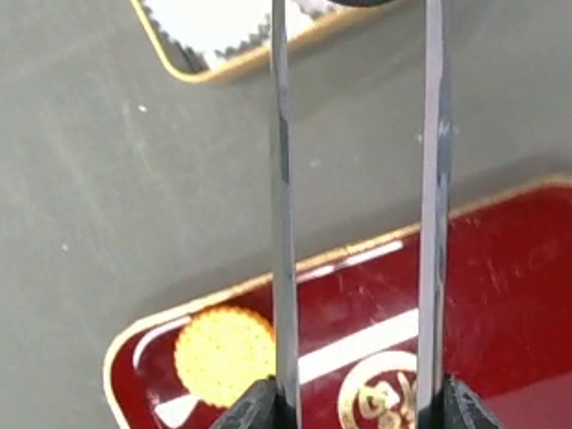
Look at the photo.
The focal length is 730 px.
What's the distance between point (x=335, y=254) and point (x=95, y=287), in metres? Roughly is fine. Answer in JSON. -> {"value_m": 0.11}
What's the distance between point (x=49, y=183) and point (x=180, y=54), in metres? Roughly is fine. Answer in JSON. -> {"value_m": 0.09}
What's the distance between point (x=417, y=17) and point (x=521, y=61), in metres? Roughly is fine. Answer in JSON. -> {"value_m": 0.05}
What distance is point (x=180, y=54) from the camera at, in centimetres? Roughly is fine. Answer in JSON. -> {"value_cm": 29}
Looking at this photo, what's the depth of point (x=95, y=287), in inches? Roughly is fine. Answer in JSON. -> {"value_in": 14}
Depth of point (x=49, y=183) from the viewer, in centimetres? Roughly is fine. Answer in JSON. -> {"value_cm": 34}
